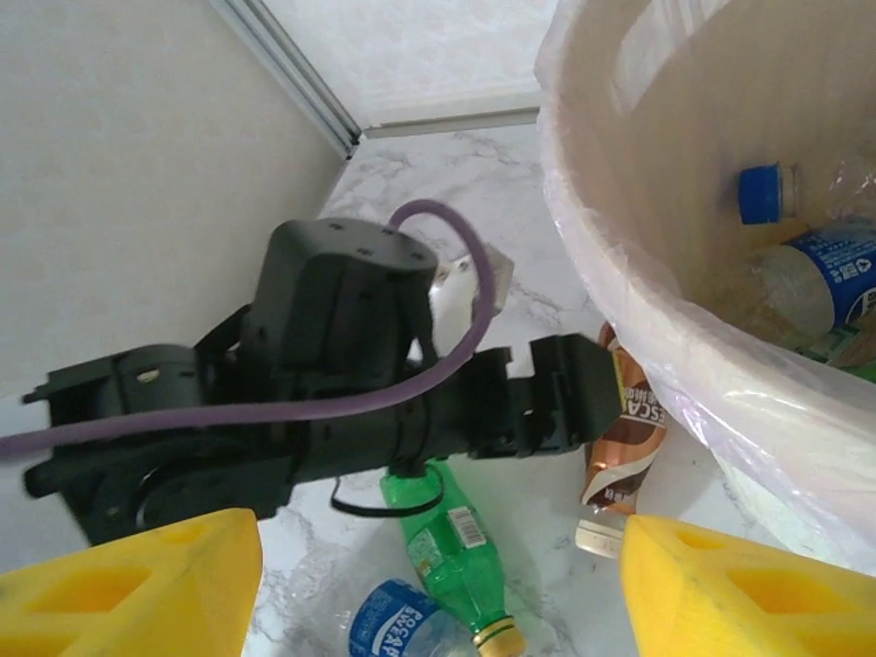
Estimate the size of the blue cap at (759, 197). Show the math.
Physical size ~ 2.9 cm
Edges: (758, 167), (761, 223)
Size in pixels = sqrt((761 - 758)**2 + (223 - 167)**2) = 56 px
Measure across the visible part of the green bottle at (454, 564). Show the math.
Physical size ~ 5.6 cm
Edges: (421, 581), (493, 545)
Size in pixels = sqrt((493 - 421)**2 + (581 - 545)**2) = 80 px
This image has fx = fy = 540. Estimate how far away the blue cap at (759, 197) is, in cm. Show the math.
Distance = focal length * physical size / size in pixels = 540 * 2.9 / 56 = 28.0 cm
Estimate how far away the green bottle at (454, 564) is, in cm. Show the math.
Distance = focal length * physical size / size in pixels = 540 * 5.6 / 80 = 37.8 cm
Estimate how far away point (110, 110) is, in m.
0.596
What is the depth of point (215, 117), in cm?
69.7
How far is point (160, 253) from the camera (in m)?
0.662
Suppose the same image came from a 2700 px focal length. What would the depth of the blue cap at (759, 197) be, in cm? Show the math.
Distance = focal length * physical size / size in pixels = 2700 * 2.9 / 56 = 139.8 cm
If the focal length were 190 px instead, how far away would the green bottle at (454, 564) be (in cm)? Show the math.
Distance = focal length * physical size / size in pixels = 190 * 5.6 / 80 = 13.3 cm
